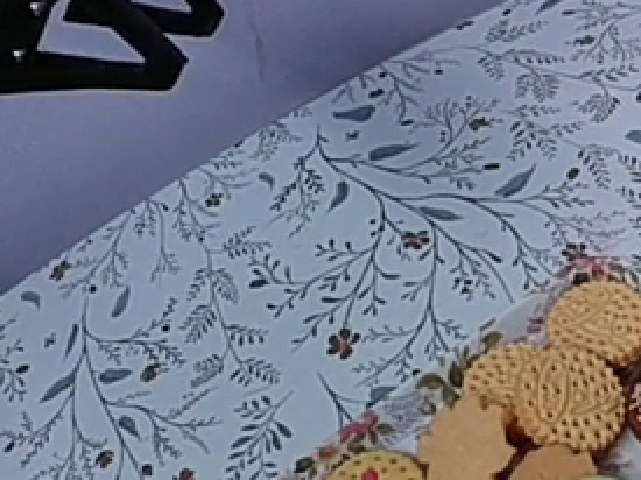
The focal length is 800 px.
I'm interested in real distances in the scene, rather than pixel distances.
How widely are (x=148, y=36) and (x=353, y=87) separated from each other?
11.81 inches

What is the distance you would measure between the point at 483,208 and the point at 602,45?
0.179 meters

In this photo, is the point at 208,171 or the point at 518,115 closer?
the point at 518,115

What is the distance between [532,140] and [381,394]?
0.630ft

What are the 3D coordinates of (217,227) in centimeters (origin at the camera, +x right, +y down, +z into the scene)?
(-6.6, -0.9, 51.3)

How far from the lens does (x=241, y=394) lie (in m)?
0.398

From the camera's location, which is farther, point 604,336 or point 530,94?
point 530,94

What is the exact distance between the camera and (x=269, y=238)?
19.09 inches

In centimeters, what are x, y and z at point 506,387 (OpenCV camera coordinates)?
(7.9, 6.2, 32.5)

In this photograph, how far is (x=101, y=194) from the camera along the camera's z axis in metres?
0.632

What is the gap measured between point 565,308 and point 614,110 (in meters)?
0.175

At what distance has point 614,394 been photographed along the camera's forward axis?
11.84 inches

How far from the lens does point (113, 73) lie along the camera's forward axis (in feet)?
1.004

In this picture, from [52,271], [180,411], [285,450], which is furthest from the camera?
[52,271]

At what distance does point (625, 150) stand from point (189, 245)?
0.274 metres

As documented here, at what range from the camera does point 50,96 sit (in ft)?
1.888

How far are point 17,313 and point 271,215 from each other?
0.644 feet

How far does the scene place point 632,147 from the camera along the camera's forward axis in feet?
1.412

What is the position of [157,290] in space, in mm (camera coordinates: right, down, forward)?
(-102, 29, 490)

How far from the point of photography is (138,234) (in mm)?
542

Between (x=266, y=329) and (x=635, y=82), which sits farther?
(x=635, y=82)

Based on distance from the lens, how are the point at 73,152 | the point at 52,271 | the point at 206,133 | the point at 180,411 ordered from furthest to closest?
the point at 206,133, the point at 73,152, the point at 52,271, the point at 180,411

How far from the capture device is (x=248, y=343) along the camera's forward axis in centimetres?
42.4
